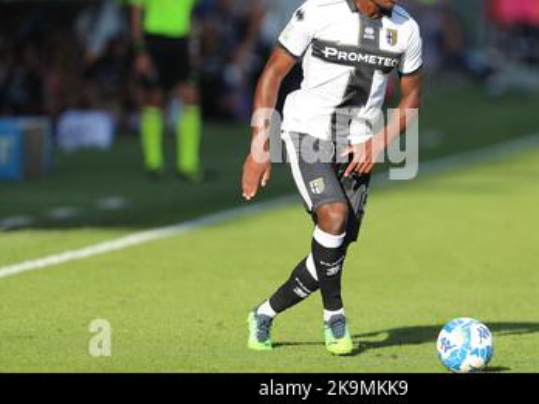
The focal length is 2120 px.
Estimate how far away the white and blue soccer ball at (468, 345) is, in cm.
1019.5
